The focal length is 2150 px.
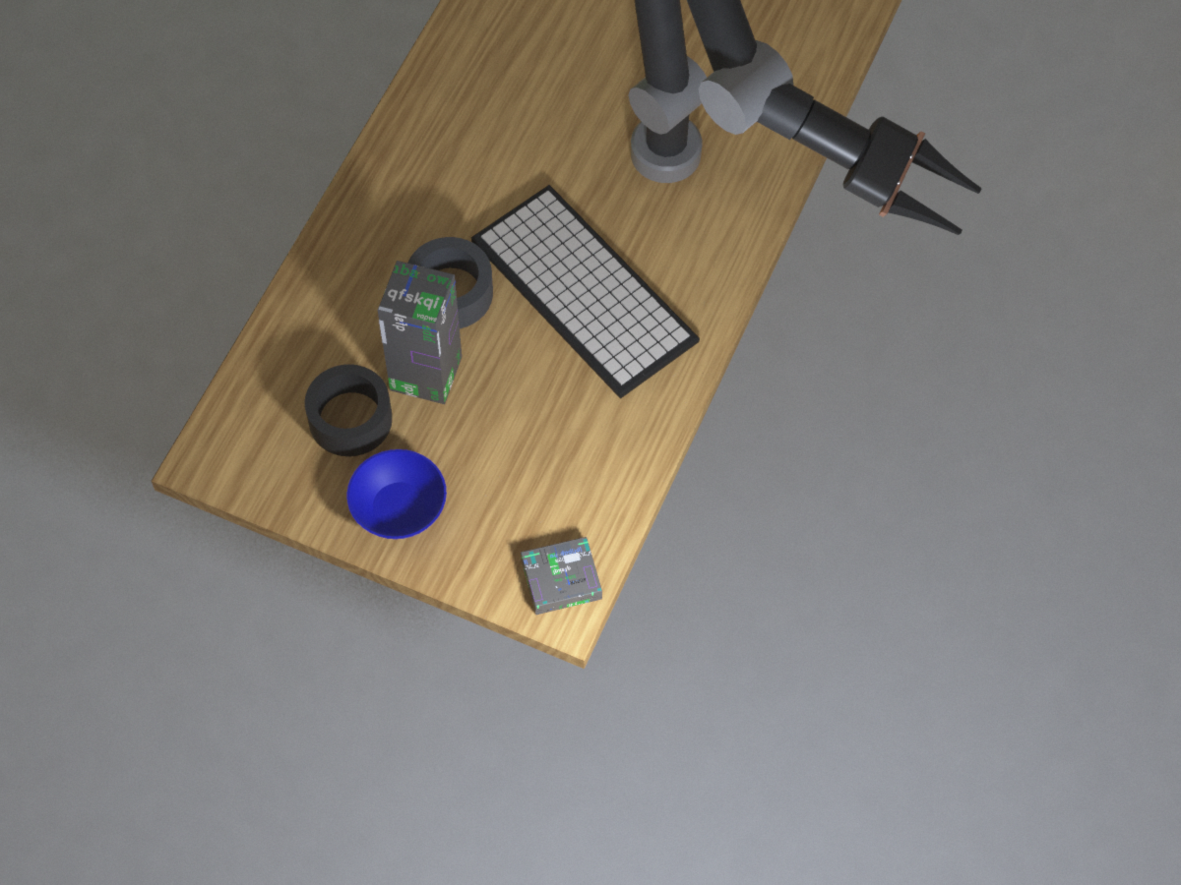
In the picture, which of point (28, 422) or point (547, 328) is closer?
point (547, 328)

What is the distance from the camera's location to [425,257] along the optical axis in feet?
8.923

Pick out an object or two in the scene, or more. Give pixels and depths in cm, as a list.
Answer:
- keyboard [586,291]: 273.7 cm

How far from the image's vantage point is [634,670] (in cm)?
324.6

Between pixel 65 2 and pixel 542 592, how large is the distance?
183.6 centimetres

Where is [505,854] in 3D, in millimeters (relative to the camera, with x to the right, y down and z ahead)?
(-123, 596, 3113)

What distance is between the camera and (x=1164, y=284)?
356.9 centimetres

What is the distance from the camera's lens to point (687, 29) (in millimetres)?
2949

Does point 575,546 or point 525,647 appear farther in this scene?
point 525,647

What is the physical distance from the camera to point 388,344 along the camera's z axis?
2579 mm

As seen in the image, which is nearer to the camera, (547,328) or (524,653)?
(547,328)

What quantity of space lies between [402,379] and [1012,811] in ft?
3.818

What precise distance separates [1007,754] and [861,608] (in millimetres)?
310

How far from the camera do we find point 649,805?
10.329ft

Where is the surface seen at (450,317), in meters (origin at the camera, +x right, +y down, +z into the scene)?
(-0.168, -0.150, 2.573)

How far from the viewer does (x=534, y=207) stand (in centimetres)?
279.2

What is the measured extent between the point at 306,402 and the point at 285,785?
2.550 ft

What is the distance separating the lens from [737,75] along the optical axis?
7.643 feet
